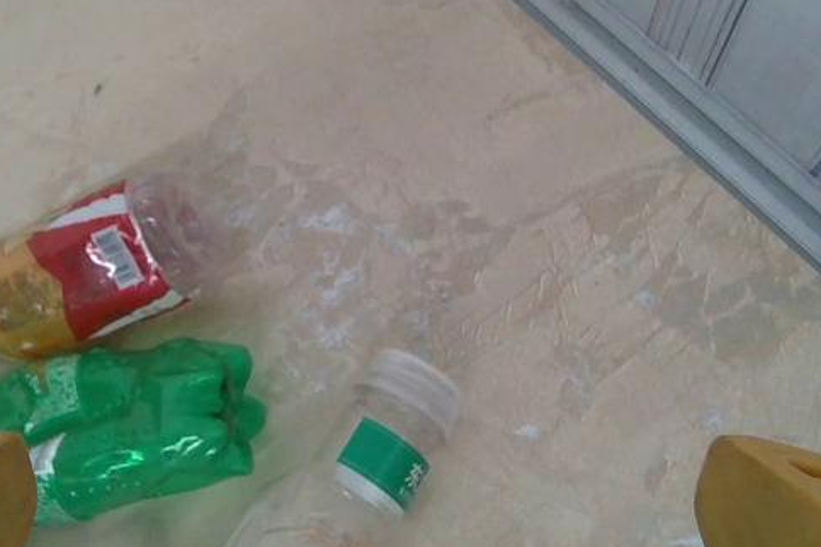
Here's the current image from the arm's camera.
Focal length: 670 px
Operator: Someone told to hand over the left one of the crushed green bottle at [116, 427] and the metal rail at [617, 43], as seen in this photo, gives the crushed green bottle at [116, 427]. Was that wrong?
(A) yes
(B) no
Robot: B
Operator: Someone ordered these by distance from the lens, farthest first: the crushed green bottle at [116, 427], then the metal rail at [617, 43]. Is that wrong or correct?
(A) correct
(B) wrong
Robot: B
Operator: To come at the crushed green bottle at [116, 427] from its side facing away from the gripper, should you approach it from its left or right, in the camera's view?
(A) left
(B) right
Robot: A
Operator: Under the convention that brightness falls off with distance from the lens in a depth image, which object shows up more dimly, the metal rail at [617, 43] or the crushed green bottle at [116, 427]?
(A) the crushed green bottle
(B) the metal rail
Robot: B
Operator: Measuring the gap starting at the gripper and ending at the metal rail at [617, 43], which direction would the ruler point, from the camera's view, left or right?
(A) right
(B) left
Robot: A
